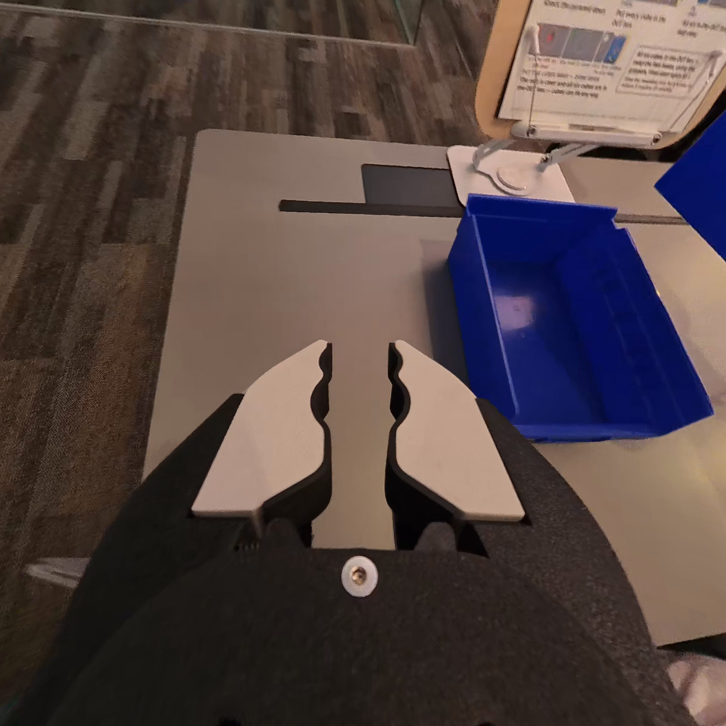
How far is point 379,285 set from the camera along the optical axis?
43.5cm

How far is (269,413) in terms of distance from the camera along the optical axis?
87 mm

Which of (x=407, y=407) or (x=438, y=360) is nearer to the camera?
(x=407, y=407)

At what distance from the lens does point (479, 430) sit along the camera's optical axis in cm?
8.3

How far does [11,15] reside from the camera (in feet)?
5.754

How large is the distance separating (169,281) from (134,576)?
4.601ft

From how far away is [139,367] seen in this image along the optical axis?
1.055 metres

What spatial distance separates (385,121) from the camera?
5.841 feet

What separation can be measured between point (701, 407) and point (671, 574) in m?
0.189

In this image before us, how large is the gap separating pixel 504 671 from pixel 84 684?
0.054m

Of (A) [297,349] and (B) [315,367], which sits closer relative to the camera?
(B) [315,367]

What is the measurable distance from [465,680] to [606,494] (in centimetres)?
43.9

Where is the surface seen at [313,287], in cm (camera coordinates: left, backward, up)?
(6.8, -41.8, 10.3)

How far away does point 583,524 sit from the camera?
0.062 metres

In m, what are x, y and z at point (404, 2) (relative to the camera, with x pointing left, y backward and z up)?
(-0.326, -2.420, 2.861)

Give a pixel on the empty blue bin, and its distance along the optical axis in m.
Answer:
[491,314], 0.321 m

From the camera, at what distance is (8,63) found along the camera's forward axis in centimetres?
159.4

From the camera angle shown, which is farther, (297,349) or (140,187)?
(140,187)
